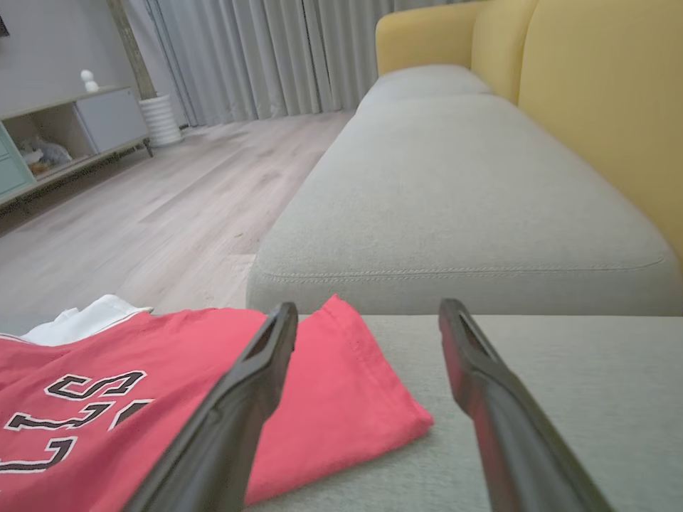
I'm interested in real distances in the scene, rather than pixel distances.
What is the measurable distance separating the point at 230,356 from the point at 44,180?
7.499 feet

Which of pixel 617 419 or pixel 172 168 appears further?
pixel 172 168

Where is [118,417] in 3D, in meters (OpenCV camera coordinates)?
(-0.148, 0.108, 0.231)

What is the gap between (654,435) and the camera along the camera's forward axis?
0.17m

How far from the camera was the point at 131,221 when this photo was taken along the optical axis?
1.67m

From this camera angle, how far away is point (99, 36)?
8.924 ft

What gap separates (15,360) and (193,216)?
4.591 feet

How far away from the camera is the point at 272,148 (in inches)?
97.55

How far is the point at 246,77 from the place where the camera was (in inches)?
132.51

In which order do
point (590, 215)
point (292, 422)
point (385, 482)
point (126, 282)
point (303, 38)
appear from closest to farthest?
point (385, 482) → point (292, 422) → point (590, 215) → point (126, 282) → point (303, 38)

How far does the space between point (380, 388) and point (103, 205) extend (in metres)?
2.17

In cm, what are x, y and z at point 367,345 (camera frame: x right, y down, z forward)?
(1.8, 6.1, 23.5)

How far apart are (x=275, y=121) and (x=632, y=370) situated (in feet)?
11.35

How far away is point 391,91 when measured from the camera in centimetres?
148.4

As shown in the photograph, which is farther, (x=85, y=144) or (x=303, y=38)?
(x=303, y=38)

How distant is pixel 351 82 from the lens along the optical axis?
10.604 feet

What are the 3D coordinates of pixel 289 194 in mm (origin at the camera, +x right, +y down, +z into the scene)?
(-238, -278, 1654)

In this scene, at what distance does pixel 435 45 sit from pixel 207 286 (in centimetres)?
205.8

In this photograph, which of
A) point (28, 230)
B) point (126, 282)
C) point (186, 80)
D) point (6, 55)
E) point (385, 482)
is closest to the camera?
point (385, 482)

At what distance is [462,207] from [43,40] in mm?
3045

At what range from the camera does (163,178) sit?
2210 mm

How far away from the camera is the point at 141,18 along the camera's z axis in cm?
314.8
